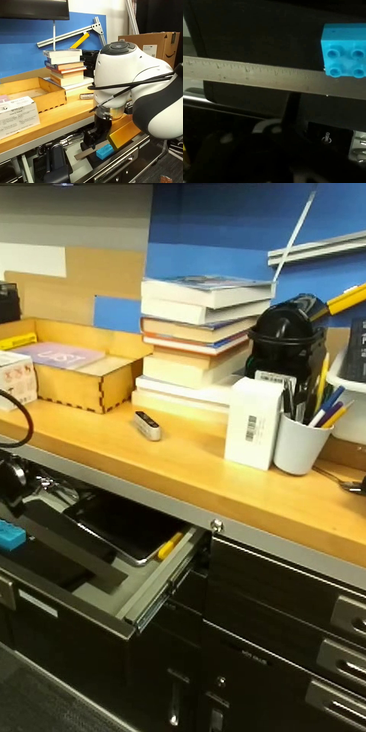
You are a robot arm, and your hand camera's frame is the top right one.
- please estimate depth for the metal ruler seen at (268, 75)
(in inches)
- 9.4 inches
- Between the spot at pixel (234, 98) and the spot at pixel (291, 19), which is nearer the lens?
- the spot at pixel (291, 19)
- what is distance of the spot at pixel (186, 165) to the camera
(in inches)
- 15.4 inches
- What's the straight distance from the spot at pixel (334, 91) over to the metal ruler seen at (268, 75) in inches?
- 2.3 inches
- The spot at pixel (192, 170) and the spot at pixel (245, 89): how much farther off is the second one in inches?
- 6.8 inches
